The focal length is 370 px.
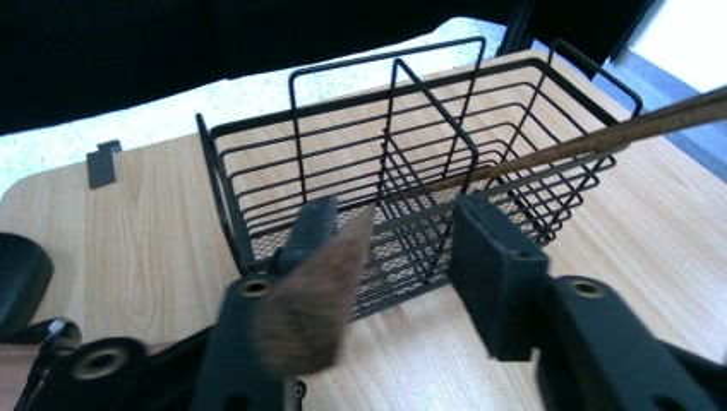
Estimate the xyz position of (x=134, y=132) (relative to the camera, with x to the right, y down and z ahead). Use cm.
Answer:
(-77.6, -25.2, 126.2)

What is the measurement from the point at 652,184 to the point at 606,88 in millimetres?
1481

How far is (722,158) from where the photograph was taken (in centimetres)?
128.5

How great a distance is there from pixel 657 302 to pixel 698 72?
5.445ft

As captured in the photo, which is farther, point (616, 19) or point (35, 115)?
point (616, 19)

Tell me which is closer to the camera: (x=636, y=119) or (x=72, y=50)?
(x=636, y=119)

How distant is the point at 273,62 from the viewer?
1.13 m

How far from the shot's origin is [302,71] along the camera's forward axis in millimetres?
175

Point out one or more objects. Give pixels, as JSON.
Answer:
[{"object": "black wire basket", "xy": [412, 172]}]

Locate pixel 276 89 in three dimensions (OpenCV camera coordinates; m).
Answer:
(-0.325, -0.446, 1.423)

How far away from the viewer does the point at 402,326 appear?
257 millimetres

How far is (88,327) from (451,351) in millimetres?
244

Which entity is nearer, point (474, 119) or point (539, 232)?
point (539, 232)

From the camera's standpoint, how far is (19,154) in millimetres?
1185

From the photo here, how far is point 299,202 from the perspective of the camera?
0.30 metres

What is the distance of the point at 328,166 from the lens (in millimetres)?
340

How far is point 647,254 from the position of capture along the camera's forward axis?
29.8 cm

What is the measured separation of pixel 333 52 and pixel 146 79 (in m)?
0.55
